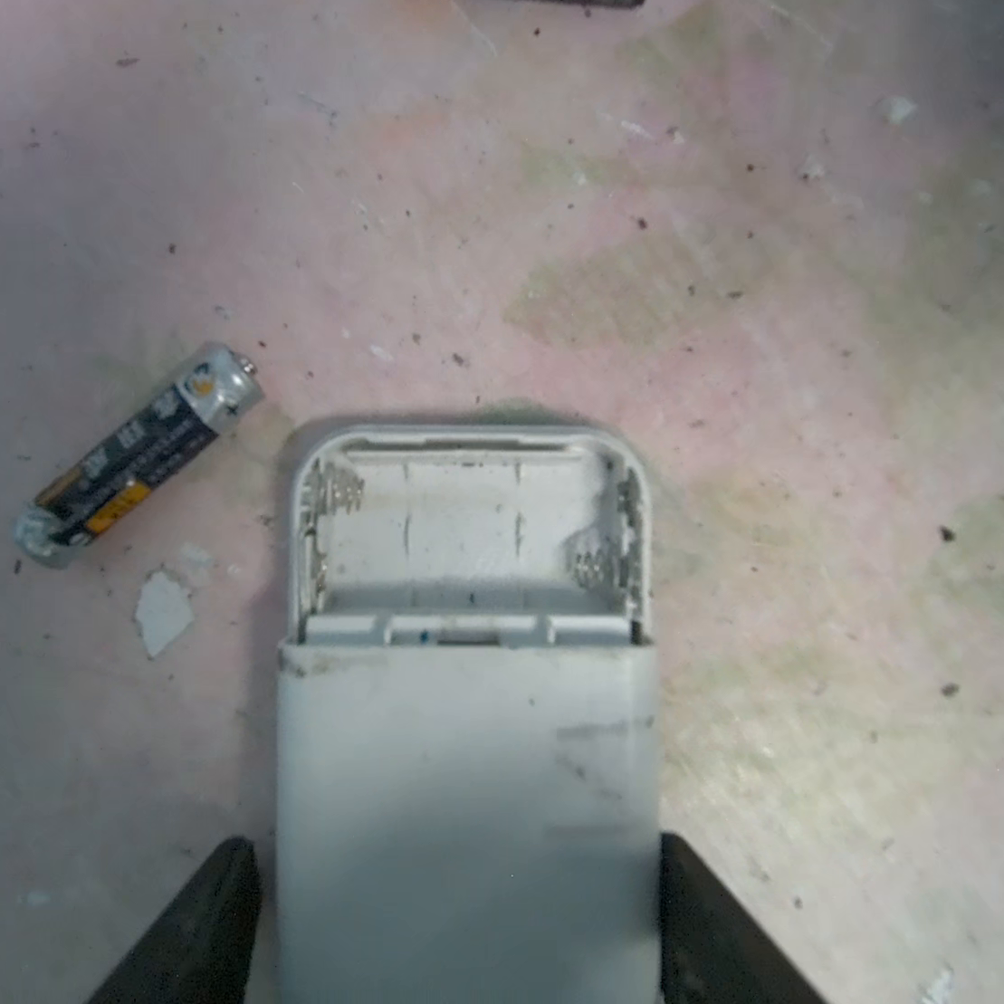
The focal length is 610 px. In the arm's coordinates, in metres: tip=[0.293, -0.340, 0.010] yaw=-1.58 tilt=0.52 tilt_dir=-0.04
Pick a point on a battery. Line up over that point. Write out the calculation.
Battery: at (207, 398)
Spot straight below the gripper: (440, 849)
Error right in the image ≈ -0.036 m
Error up in the image ≈ 0.067 m
Image right, in the arm's axes = (cos(yaw), sin(yaw)) = (cos(-1.58), sin(-1.58)) = (-0.009, -1.000)
Image up, in the arm's axes = (-sin(yaw), cos(yaw)) = (1.000, -0.009)
Move = error right * image right + error up * image up = -0.036 * (-0.009, -1.000) + 0.067 * (1.000, -0.009) = (0.067, 0.035) m
Goal = tip + move = (0.293, -0.340) + (0.067, 0.035) = (0.360, -0.305) m
Distance to move = sqrt(0.067^2 + 0.035^2) = 0.076 m
Lined up before moving (within 0.02 m)? 0.076 >= 0.02, so no
